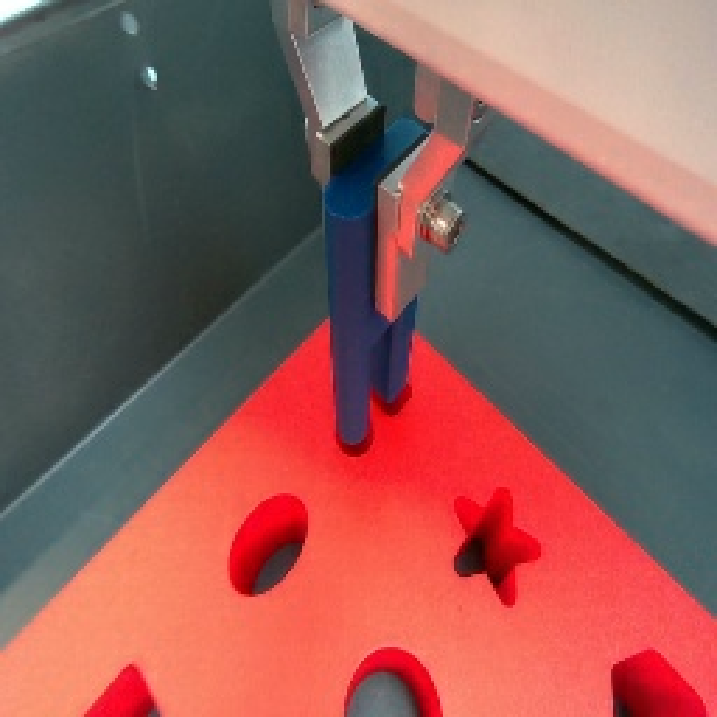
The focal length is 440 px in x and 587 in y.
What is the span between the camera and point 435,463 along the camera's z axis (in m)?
0.198

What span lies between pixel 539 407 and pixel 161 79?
0.842ft

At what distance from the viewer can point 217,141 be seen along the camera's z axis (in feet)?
0.852

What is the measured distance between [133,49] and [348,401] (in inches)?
6.78

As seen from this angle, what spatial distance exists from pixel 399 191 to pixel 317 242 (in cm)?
22.4

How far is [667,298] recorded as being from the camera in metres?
0.304

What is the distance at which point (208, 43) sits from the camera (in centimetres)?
23.8

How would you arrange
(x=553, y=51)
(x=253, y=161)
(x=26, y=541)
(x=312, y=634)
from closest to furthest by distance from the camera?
(x=553, y=51) < (x=312, y=634) < (x=26, y=541) < (x=253, y=161)

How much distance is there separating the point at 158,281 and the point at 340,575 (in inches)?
6.79

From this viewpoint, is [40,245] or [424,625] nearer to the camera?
[424,625]

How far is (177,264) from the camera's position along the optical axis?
10.51 inches

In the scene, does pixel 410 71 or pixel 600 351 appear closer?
pixel 600 351

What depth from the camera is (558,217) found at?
33.5 centimetres

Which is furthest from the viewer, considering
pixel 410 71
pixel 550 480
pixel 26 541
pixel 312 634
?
pixel 410 71

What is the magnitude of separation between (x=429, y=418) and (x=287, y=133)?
177mm

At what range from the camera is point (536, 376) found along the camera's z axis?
0.916 ft

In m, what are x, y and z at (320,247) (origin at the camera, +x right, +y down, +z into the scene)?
(-0.022, -0.062, 0.330)

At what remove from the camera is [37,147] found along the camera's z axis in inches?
7.87

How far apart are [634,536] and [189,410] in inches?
10.20

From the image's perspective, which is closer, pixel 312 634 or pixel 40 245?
pixel 312 634

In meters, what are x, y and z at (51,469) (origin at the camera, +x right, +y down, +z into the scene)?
(-0.172, 0.048, 0.249)

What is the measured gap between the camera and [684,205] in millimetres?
61

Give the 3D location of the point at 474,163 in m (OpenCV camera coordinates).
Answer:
(0.106, -0.124, 0.371)
